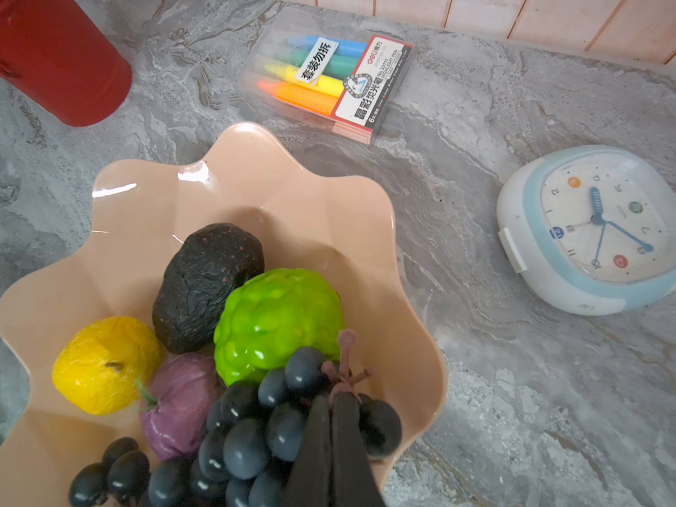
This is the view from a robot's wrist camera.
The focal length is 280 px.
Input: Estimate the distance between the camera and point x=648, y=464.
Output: Roughly 18.0 cm.
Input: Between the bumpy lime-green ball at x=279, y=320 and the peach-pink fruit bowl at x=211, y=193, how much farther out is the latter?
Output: Roughly 6.5 cm.
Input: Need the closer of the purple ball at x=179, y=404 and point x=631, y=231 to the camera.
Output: The purple ball at x=179, y=404.
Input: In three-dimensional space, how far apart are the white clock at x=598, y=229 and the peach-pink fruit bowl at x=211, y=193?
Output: Roughly 25.6 cm.
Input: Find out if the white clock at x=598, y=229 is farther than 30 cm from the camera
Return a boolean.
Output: False
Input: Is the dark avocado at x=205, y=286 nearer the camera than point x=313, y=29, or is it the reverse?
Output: The dark avocado at x=205, y=286.
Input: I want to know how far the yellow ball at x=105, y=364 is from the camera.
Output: Roughly 14.2 cm.
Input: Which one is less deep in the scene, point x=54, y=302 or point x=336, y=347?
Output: Point x=336, y=347.
